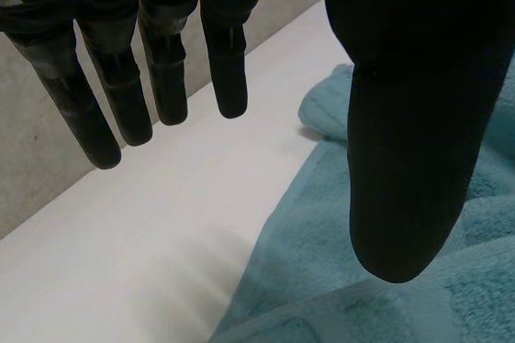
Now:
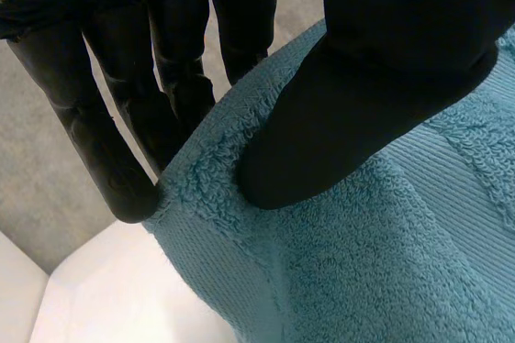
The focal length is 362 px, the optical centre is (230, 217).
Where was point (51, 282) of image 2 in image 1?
out of view
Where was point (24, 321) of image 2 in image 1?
out of view
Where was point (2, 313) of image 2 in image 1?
out of view
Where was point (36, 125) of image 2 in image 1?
out of view
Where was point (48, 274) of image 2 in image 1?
out of view
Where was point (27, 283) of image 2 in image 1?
out of view
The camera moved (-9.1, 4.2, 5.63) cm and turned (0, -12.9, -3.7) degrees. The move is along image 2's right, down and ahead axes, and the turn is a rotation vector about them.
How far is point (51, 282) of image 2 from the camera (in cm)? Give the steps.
Same point in image 1: out of view, so can't triangulate
Depth by eye ≈ 56.2 cm
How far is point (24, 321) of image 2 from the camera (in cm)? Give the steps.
Same point in image 1: out of view, so can't triangulate
Depth by eye ≈ 46.4 cm
